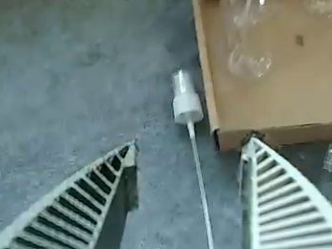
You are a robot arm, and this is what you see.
The distance between the lens and the spot at pixel (21, 105) is 38 cm.
The depth of the spot at pixel (312, 104) is 34 cm.
The photo places the spot at pixel (297, 185) at a depth of 11 cm.
A string stretched from the spot at pixel (11, 18) to the spot at pixel (287, 204) would measure 39 cm.
Comparing the spot at pixel (11, 18) and the spot at pixel (287, 204), the more distant object is the spot at pixel (11, 18).
